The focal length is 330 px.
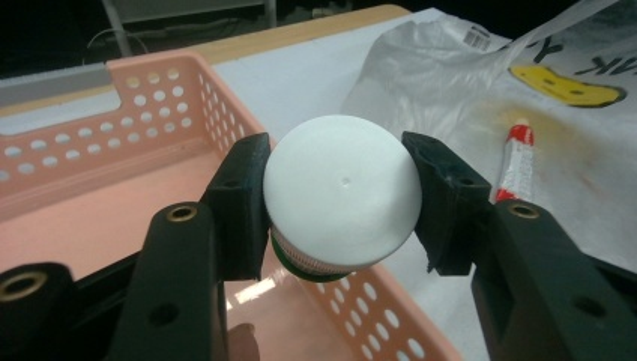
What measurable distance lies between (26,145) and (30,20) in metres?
1.516

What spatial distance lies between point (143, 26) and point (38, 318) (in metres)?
1.774

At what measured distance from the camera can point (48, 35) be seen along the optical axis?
1.321 meters

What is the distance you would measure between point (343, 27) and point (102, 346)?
1.843 ft

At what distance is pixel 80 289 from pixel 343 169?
0.066 meters

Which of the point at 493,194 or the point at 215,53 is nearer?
the point at 493,194

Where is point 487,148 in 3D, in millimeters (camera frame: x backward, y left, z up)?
(-335, -176, 33)

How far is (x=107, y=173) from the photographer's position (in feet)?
0.883

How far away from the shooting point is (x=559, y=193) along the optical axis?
0.303m

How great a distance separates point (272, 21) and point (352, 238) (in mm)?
1851

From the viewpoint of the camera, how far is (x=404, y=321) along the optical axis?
13.8 centimetres

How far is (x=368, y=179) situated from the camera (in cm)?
9.3

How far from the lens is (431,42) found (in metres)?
0.439

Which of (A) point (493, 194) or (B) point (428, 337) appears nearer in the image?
(B) point (428, 337)

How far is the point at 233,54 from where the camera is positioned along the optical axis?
0.448 meters

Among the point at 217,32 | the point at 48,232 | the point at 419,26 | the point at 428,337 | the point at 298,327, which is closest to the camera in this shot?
the point at 428,337

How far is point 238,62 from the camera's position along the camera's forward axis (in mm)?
414

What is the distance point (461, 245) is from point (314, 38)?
487mm

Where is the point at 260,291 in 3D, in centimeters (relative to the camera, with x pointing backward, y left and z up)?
(-21.6, 3.8, -7.4)

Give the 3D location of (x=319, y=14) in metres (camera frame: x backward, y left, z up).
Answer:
(-2.202, -0.013, 1.126)

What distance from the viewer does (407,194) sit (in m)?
0.092

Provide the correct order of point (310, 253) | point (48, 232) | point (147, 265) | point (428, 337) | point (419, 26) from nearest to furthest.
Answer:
point (147, 265), point (310, 253), point (428, 337), point (48, 232), point (419, 26)

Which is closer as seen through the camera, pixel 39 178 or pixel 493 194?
pixel 39 178
